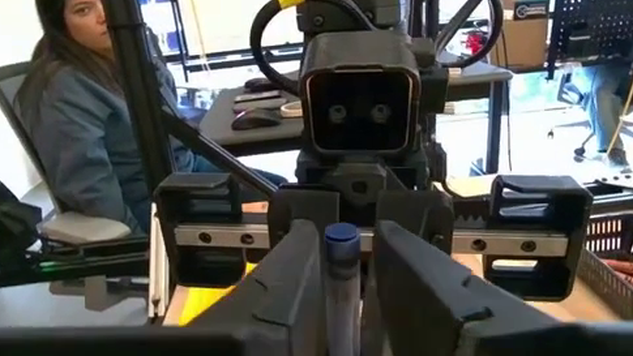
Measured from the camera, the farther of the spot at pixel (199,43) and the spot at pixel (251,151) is the spot at pixel (199,43).
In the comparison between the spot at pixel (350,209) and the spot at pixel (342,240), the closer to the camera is the spot at pixel (342,240).
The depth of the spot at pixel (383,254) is 9.5 centimeters.
